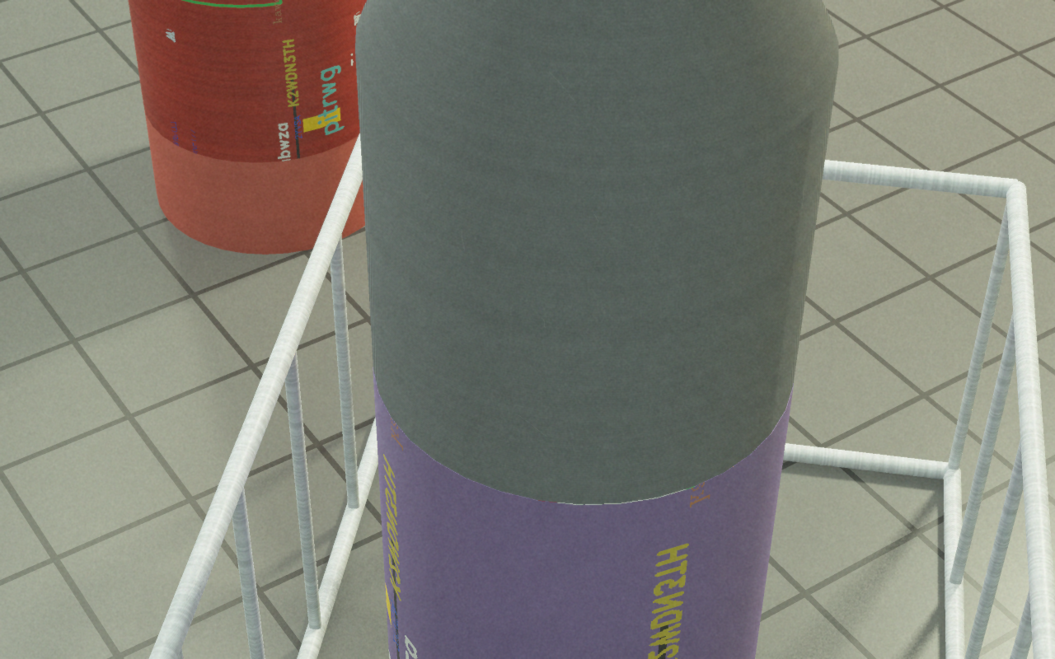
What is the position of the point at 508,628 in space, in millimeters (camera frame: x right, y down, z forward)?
(-4, 62, 385)

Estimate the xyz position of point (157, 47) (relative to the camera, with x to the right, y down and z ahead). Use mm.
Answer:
(-123, -94, 622)

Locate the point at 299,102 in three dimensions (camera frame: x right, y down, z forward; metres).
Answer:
(-0.076, -0.076, 0.626)

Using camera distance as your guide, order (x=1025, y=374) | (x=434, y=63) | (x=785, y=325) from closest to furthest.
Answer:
(x=434, y=63), (x=785, y=325), (x=1025, y=374)

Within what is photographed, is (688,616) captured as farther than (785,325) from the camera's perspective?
Yes

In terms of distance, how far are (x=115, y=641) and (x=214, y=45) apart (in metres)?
0.20

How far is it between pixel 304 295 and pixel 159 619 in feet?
0.41

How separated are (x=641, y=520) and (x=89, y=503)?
0.26 metres

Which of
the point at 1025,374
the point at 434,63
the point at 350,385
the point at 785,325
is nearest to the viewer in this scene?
the point at 434,63

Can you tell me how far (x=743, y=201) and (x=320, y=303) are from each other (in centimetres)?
34.2

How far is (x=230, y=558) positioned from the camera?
0.55m

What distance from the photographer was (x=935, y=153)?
2.348ft

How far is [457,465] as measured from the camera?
36.2 cm

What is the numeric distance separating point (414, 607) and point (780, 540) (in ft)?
0.61

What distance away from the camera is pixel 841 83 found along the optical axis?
75.2 cm

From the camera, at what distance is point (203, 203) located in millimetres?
655

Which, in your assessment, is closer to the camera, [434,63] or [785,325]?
[434,63]

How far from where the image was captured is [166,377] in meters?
0.61

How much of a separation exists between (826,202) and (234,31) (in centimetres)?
22.9

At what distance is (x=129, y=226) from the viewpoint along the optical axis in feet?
2.21

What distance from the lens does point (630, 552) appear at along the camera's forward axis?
368 millimetres

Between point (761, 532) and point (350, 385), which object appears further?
point (350, 385)

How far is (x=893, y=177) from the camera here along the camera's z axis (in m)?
0.51
